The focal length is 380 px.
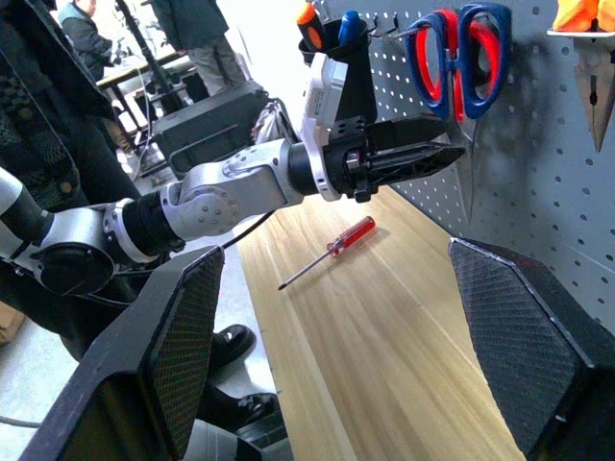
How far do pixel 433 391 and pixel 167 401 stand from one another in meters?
0.353

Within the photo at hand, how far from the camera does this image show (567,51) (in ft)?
0.780

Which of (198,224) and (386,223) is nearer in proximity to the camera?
(198,224)

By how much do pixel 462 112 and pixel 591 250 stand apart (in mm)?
156

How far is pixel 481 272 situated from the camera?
0.087 metres

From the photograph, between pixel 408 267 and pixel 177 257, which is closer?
pixel 177 257

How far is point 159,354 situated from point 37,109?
65.9 cm

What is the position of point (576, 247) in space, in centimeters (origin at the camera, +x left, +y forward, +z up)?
(-23.2, 31.7, -1.4)

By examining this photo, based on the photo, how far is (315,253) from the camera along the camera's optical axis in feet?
1.951

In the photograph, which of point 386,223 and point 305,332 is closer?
point 305,332

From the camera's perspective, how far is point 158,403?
0.202 ft

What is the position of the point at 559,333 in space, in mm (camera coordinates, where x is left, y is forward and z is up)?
(-42, 62, -17)

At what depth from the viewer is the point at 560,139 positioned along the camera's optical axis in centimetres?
27.5

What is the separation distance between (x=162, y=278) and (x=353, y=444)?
340 mm

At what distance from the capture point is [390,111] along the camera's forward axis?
539 mm

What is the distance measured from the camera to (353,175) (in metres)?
0.330

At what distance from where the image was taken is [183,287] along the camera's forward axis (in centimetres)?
7.5
